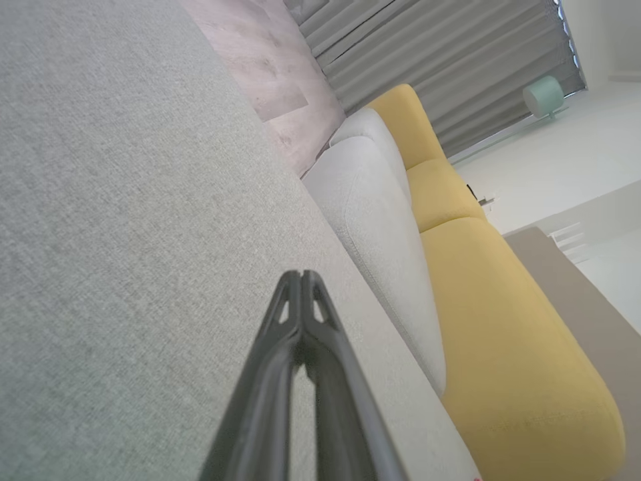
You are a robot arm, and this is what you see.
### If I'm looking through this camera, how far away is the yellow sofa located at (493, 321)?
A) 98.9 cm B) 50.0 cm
A

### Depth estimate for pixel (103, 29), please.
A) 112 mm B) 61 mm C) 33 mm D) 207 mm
D

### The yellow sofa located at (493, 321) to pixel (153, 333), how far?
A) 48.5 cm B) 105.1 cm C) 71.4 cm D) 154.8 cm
B

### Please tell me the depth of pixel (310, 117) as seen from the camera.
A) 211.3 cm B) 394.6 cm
A

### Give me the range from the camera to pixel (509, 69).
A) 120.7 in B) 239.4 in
A

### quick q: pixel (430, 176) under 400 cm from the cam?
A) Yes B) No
A

